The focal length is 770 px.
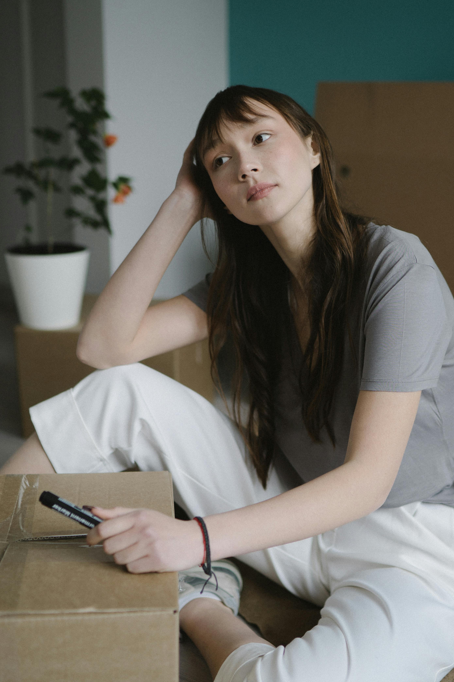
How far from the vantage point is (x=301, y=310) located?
1.11 m

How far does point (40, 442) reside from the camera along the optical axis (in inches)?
42.2

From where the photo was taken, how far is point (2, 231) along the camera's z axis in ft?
11.7

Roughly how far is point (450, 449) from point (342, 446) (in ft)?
0.47

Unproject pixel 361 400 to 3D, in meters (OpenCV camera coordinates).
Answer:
(0.16, 0.07, 0.89)

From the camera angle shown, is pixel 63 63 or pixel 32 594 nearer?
pixel 32 594

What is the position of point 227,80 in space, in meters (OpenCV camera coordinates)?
(0.00, -0.93, 2.78)

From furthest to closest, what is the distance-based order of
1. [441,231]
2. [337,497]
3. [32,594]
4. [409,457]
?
[441,231]
[409,457]
[337,497]
[32,594]

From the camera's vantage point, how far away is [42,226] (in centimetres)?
337

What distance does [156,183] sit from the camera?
2.67 m

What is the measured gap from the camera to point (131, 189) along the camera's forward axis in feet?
6.84

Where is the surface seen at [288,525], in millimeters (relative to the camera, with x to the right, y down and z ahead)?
(65, 195, 813)

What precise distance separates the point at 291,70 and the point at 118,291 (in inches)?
63.9

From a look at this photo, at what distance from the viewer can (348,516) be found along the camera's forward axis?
849 millimetres

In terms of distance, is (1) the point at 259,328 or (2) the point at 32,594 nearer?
(2) the point at 32,594

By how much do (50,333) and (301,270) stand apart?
3.42ft

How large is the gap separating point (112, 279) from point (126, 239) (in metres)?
1.49

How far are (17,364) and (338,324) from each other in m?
1.19

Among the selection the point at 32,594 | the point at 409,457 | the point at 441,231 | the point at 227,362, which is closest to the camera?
the point at 32,594

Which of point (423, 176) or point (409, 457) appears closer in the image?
point (409, 457)

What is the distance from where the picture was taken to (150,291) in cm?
114

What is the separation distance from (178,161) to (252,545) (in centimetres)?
216

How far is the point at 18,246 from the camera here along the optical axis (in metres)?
2.13
